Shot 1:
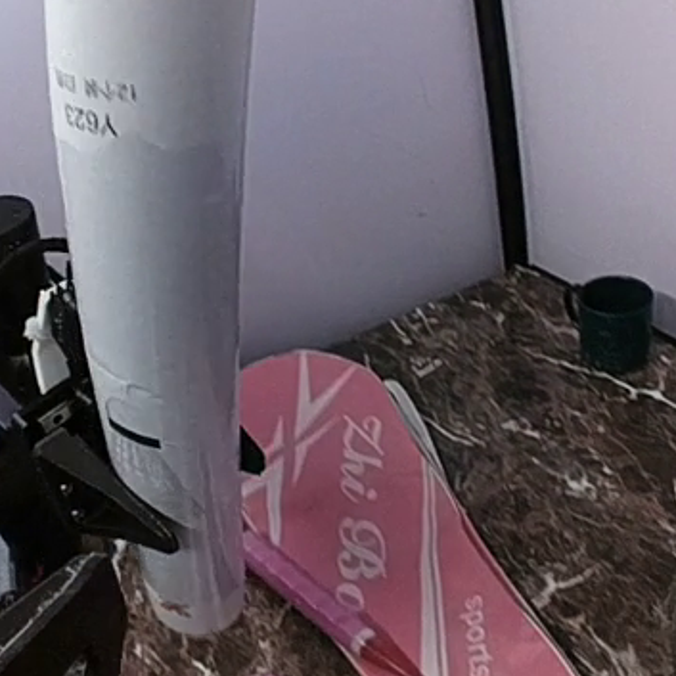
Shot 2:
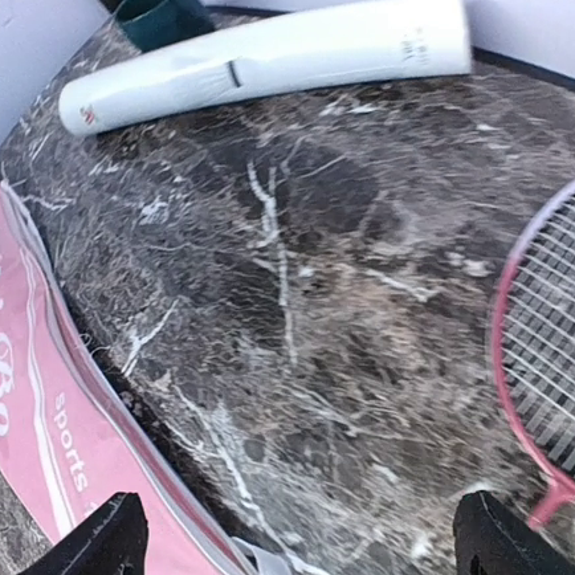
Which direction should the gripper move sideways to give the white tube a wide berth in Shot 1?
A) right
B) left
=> A) right
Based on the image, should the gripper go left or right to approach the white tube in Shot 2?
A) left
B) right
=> B) right
